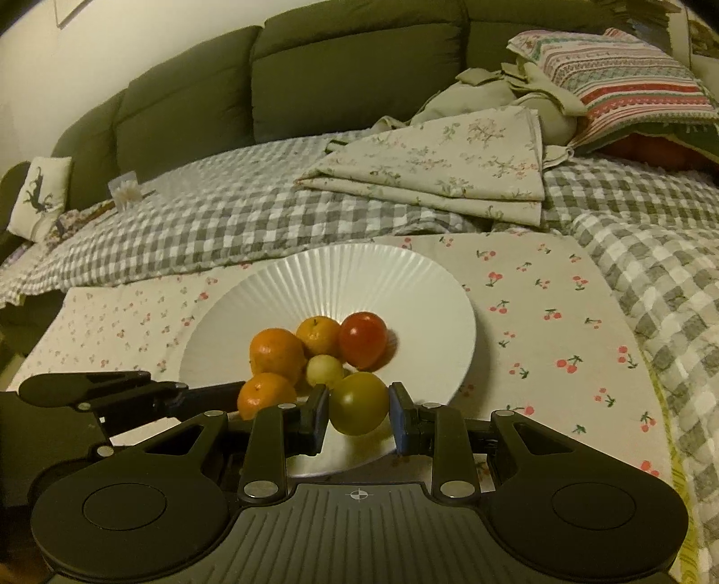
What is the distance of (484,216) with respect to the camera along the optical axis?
1.058 feet

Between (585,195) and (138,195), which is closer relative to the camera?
(585,195)

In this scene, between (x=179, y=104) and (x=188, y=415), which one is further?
(x=179, y=104)

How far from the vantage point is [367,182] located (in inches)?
14.87

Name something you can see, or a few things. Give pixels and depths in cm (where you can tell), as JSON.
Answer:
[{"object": "olive-green round tomato", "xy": [358, 403], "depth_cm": 12.9}, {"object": "olive-green padded headboard", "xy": [337, 68], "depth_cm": 67.2}, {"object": "striped patterned pillow", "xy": [625, 77]}, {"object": "grey-and-white checked quilt", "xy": [225, 225], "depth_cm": 40.2}, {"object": "folded floral beige sheet", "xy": [450, 166], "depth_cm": 39.3}]

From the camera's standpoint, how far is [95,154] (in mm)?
870

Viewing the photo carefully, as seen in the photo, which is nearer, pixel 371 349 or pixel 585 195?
pixel 371 349

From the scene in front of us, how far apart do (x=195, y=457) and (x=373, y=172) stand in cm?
36.1

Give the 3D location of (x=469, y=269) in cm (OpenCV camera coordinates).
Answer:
(9.6, -3.6, 28.6)

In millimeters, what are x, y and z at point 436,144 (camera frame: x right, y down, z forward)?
(111, -243, 440)

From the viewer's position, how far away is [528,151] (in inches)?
13.79

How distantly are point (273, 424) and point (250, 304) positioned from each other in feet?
0.696

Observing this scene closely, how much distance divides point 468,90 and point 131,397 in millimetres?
662

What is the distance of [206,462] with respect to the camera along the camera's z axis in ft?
0.211

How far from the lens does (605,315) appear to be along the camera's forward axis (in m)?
0.195

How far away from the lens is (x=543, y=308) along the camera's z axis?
227 mm

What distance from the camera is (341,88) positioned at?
689mm

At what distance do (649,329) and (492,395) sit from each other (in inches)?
5.09
